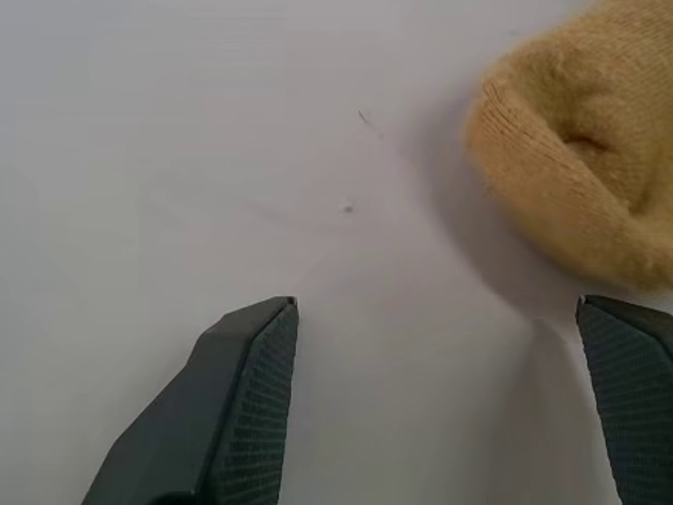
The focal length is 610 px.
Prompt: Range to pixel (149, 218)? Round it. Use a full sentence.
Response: Relative to the camera, pixel (149, 218) sits at a depth of 12 centimeters.

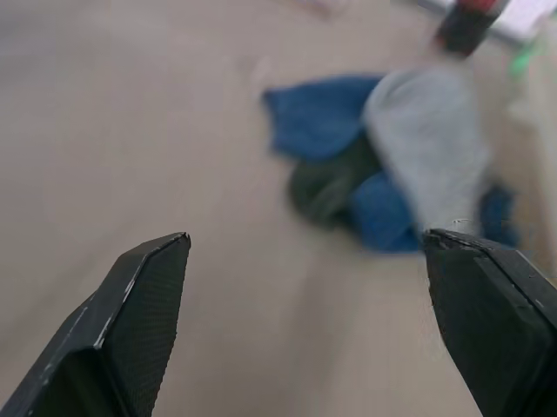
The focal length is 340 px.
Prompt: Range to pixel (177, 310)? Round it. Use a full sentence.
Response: Relative to the camera, pixel (177, 310) sits at a depth of 9 centimeters.

